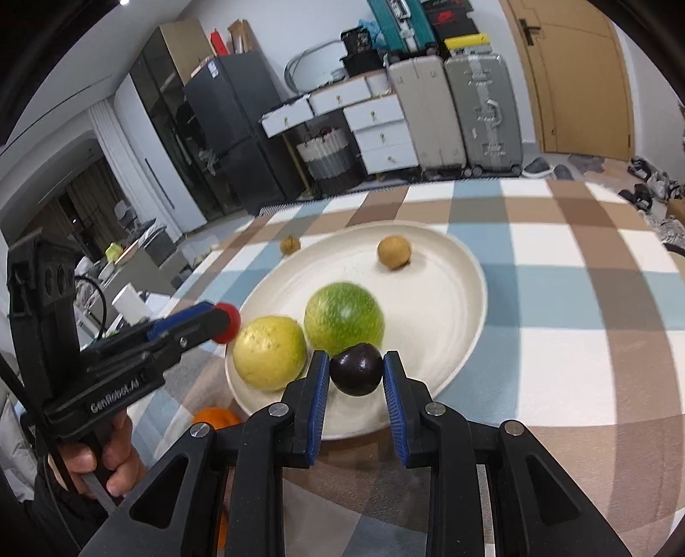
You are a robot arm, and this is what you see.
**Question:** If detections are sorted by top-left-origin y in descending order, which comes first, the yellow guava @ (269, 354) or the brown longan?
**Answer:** the yellow guava

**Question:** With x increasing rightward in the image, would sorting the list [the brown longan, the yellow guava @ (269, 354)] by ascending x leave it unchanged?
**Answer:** no

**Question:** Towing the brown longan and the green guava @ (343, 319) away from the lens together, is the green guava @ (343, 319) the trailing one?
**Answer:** yes

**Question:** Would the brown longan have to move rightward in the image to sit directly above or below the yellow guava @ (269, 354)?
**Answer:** no

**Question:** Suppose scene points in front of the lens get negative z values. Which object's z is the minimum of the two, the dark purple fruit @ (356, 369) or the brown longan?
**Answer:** the brown longan

